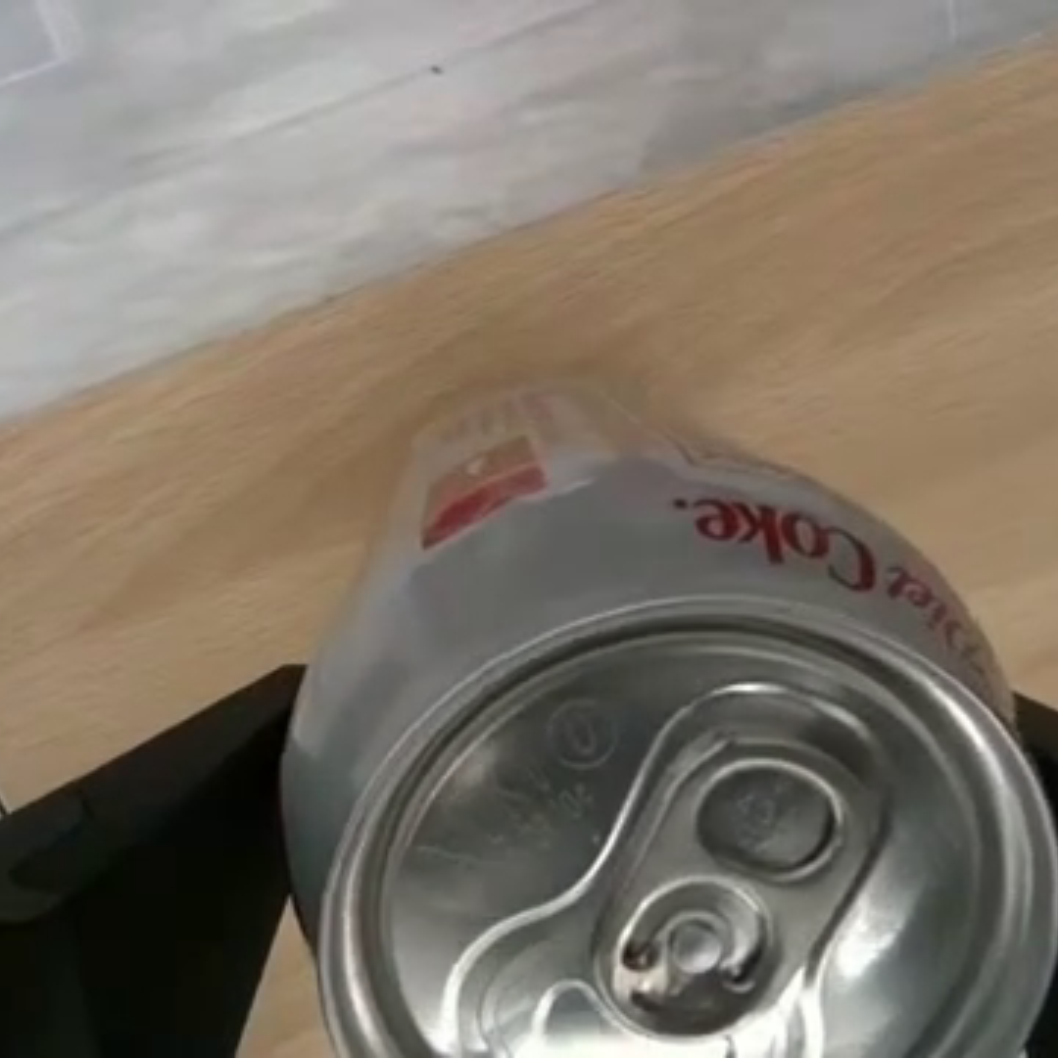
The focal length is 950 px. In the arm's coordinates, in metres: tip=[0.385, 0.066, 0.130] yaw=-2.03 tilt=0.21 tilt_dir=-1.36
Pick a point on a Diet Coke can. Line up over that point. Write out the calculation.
Diet Coke can: at (668, 794)
Where the gripper would land: (602, 705)
Offset right in the picture ≈ -0.003 m
Offset up in the picture ≈ 0.005 m, after correcting for the viewing angle (in raw pixels, the point is below the landing spot)
Picture right, in the arm's axes = (cos(yaw), sin(yaw)) = (cos(-2.03), sin(-2.03)) = (-0.443, -0.896)
Picture up, in the arm's axes = (-sin(yaw), cos(yaw)) = (0.896, -0.443)
Move = offset right · picture right + offset up · picture up = -0.003 · (-0.443, -0.896) + 0.005 · (0.896, -0.443) = (0.006, 0.000) m
Target = tip + move = (0.385, 0.066) + (0.006, 0.000) = (0.391, 0.066) m
Distance to move = √(0.006² + 0.000²) = 0.006 m
Already lined up (within 0.02 m)? 0.006 < 0.02, so yes
